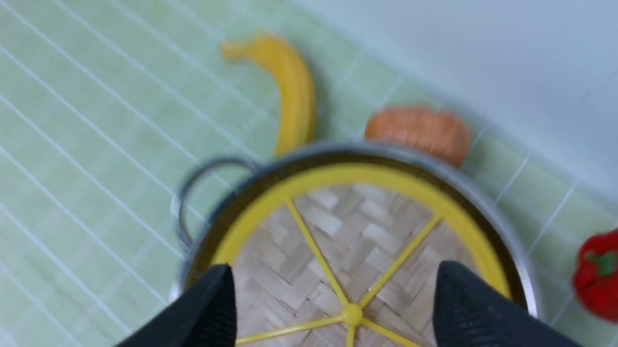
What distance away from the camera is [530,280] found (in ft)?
1.017

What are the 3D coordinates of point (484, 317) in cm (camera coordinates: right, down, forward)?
(3.3, 2.7, 8.7)

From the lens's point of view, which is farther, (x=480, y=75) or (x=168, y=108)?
(x=168, y=108)

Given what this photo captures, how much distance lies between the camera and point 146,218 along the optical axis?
0.424m

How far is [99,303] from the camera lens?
40.3 centimetres

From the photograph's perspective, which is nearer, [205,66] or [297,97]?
[297,97]

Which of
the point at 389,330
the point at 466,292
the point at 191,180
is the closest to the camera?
the point at 466,292

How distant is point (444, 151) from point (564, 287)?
0.158 m

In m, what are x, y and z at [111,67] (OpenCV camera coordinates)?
(-0.223, -0.124, 0.475)

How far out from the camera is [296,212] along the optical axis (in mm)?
311

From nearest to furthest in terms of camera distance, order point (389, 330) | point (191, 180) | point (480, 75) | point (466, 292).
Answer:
point (466, 292) → point (389, 330) → point (480, 75) → point (191, 180)

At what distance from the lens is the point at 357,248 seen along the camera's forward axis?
296 millimetres

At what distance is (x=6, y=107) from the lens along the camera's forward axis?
0.473 metres

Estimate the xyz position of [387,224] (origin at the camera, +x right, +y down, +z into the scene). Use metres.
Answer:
(0.047, 0.030, 0.300)

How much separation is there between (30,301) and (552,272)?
18.61 inches

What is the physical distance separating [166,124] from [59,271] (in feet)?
0.565

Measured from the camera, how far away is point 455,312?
0.334 ft

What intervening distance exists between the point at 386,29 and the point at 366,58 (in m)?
0.050

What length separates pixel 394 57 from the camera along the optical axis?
429mm

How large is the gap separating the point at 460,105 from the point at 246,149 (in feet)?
0.698

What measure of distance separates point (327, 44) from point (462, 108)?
15.2 centimetres

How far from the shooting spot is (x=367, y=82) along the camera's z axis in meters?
0.440

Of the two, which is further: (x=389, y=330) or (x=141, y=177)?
(x=141, y=177)
